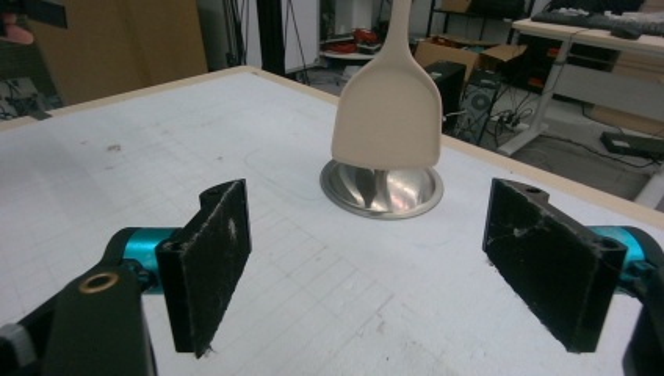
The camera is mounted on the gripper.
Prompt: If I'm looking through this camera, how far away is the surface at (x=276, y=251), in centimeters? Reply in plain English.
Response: 32 cm, roughly.

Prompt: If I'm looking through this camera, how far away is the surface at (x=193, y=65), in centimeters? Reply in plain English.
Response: 189 cm, roughly.

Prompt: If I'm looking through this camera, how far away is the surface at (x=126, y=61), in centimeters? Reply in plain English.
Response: 168 cm, roughly.

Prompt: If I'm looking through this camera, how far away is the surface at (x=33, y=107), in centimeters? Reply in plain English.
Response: 180 cm, roughly.

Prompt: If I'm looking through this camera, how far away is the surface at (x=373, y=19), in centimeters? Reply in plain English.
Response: 310 cm, roughly.

